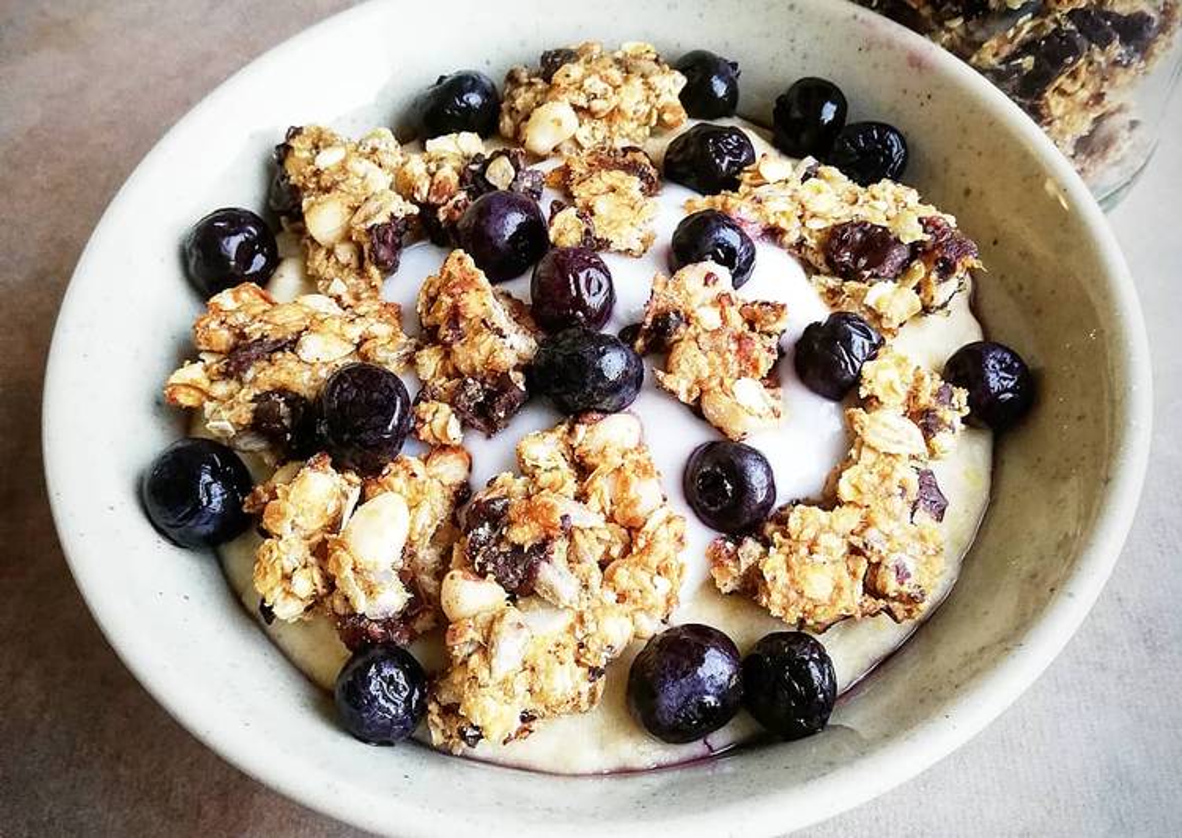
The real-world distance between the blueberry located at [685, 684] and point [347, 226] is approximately 85 millimeters.
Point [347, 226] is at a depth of 251 millimeters.
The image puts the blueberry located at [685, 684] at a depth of 212 millimeters.
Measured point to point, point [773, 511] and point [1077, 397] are 47 millimeters apart.
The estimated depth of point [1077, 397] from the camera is 241 millimeters.
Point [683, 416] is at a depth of 232 millimeters.
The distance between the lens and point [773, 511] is 227 millimeters.
